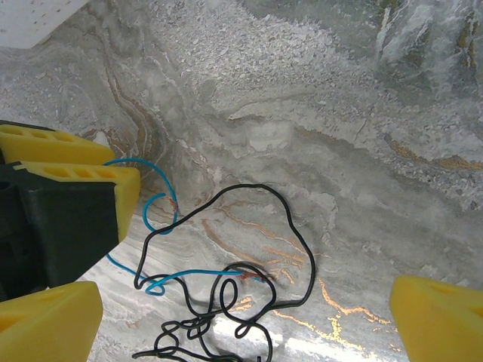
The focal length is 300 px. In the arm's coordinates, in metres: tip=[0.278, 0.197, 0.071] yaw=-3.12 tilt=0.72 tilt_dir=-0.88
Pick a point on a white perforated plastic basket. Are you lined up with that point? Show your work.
White perforated plastic basket: pixel (27, 20)
Spot straight below the gripper: (301, 264)
Error right in the picture ≈ -0.187 m
Error up in the picture ≈ 0.167 m
Picture right, in the arm's axes = (cos(yaw), sin(yaw)) = (cos(-3.12), sin(-3.12)) = (-1.000, -0.022)
Picture up, in the arm's axes = (-sin(yaw), cos(yaw)) = (0.022, -1.000)
Move = error right * picture right + error up * picture up = -0.187 * (-1.000, -0.022) + 0.167 * (0.022, -1.000) = (0.191, -0.163) m
New position = tip + move = (0.278, 0.197) + (0.191, -0.163) = (0.469, 0.034) m
Distance to move = sqrt(0.191^2 + (-0.163)^2) = 0.251 m
Lined up (within 0.02 m)? 0.251 >= 0.02, so no
